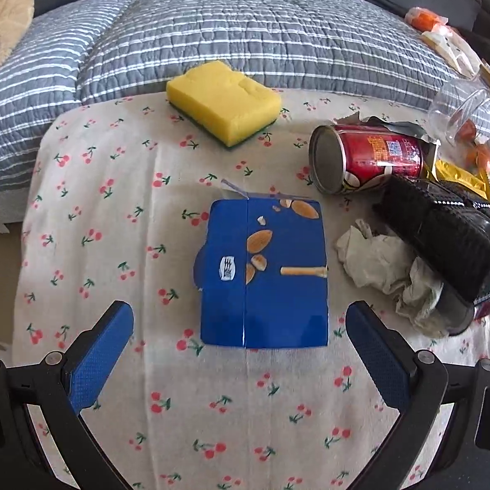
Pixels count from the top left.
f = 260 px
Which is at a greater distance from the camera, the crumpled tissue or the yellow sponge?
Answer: The yellow sponge
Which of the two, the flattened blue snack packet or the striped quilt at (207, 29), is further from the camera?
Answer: The striped quilt
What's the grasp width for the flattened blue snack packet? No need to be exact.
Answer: 3in
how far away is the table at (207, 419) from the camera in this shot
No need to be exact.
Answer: 4in
